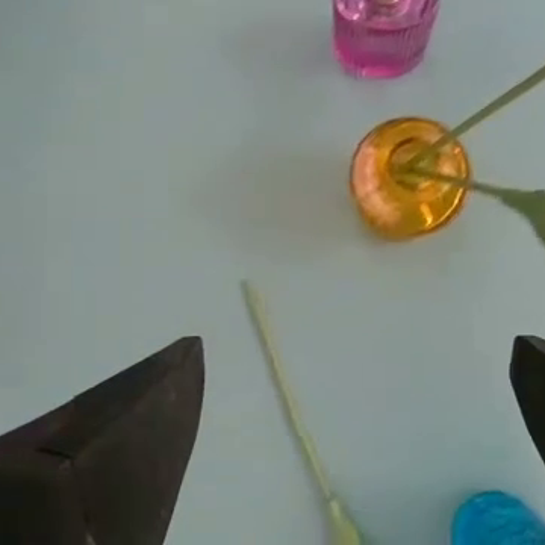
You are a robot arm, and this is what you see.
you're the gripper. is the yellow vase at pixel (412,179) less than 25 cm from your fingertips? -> yes
